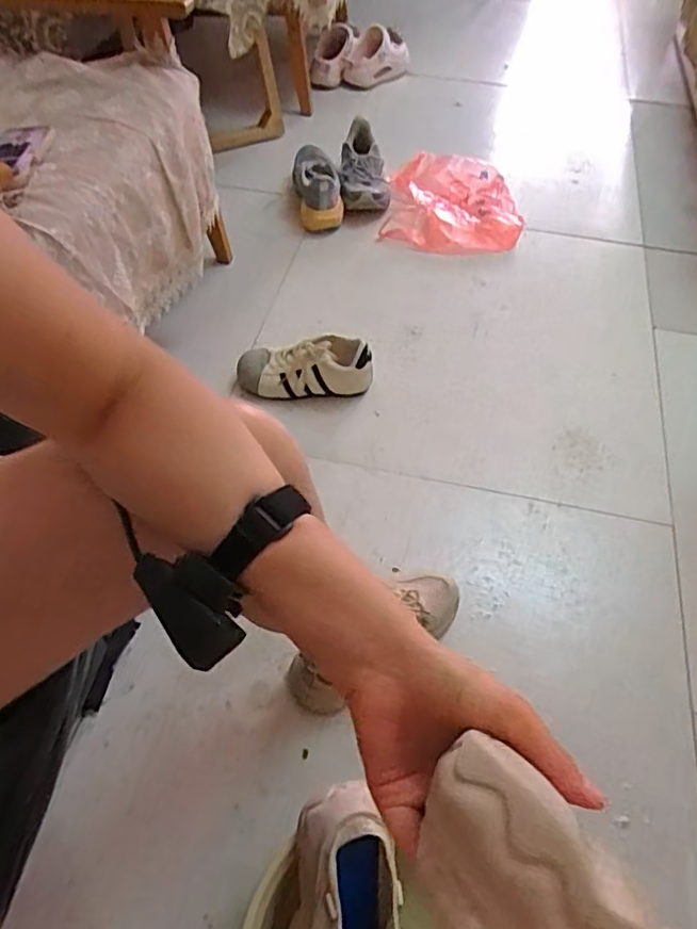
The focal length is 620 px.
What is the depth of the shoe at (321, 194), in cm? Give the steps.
Edges: (308, 144), (326, 232)
Real size across the view ~ 21.9 cm
Apparent size = sqrt((326 - 308)**2 + (232 - 144)**2) = 90 px
Depth = focal length * real size / apparent size = 620 * 21.9 / 90 = 150.9 cm
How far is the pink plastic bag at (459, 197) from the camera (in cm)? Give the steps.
Edges: (379, 229), (523, 229)
Real size across the view ~ 35.3 cm
Apparent size = 523 - 379 = 144 px
Depth = focal length * real size / apparent size = 620 * 35.3 / 144 = 152.0 cm
